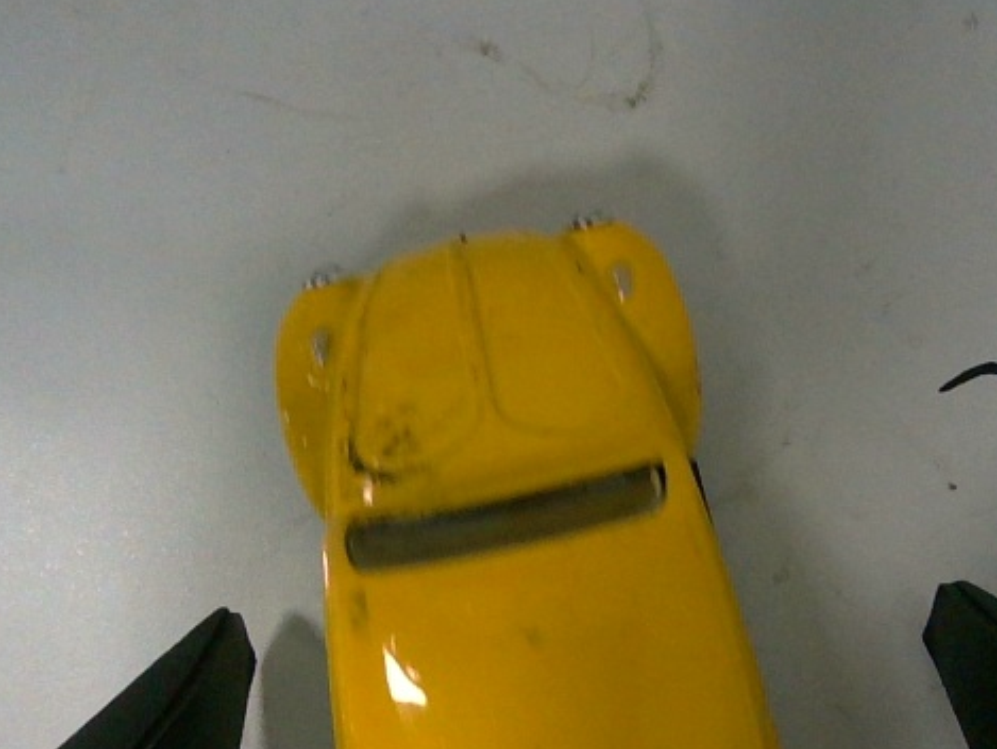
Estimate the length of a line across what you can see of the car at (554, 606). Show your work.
Real span ~ 3.9 cm
Edge pixels: (328, 663), (724, 565)
Apparent span = sqrt((724 - 328)**2 + (663 - 565)**2) = 408 px
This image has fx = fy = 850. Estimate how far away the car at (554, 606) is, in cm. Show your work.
Distance = focal length * real span / apparent span = 850 * 3.9 / 408 = 8.1 cm
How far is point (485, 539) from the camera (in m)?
0.081
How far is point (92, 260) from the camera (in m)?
0.113
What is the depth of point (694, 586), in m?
0.079
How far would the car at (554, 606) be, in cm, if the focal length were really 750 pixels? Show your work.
Distance = focal length * real span / apparent span = 750 * 3.9 / 408 = 7.2 cm
